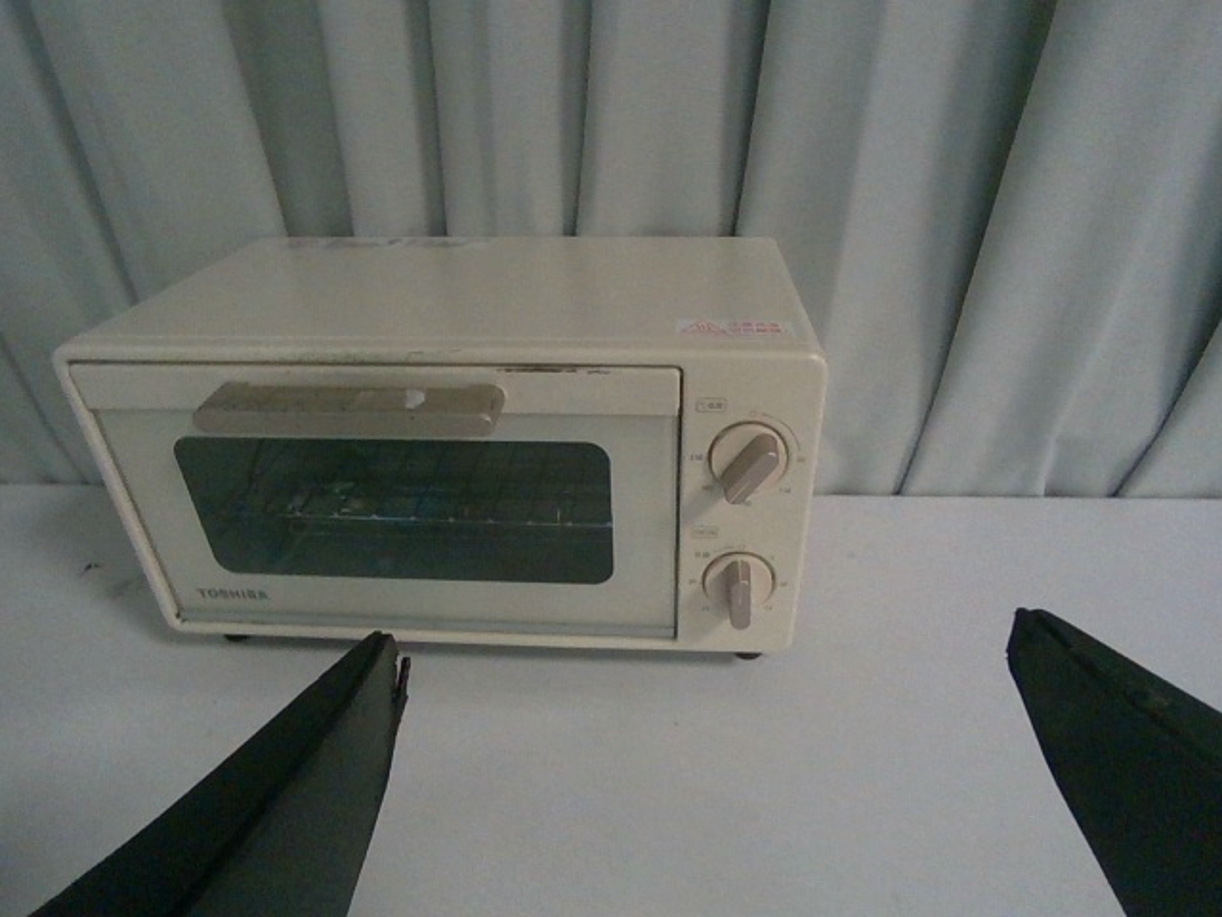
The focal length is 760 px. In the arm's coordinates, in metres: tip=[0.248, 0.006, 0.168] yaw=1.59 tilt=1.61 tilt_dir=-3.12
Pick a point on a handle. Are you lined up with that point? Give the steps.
Handle: at (401, 411)
Spot straight below the gripper: below the image
Offset right in the image ≈ -0.101 m
Offset up in the image ≈ 0.221 m
Image right, in the arm's axes = (cos(yaw), sin(yaw)) = (cos(1.59), sin(1.59)) = (-0.019, 1.000)
Image up, in the arm's axes = (-sin(yaw), cos(yaw)) = (-1.000, -0.019)
Move = offset right * image right + offset up * image up = -0.101 * (-0.019, 1.000) + 0.221 * (-1.000, -0.019) = (-0.219, -0.105) m
New position = tip + move = (0.248, 0.006) + (-0.219, -0.105) = (0.029, -0.099) m
Length of the move = sqrt((-0.219)^2 + (-0.105)^2) = 0.243 m
Lined up (within 0.02 m)? 0.243 >= 0.02, so no
